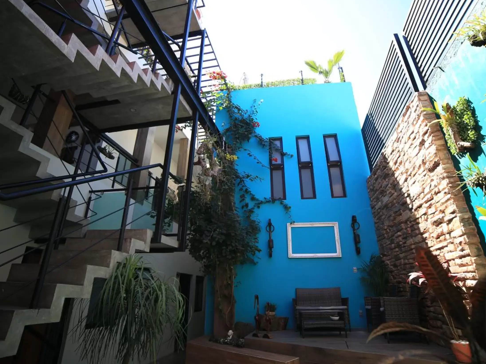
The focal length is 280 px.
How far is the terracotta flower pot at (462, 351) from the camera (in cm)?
266.2
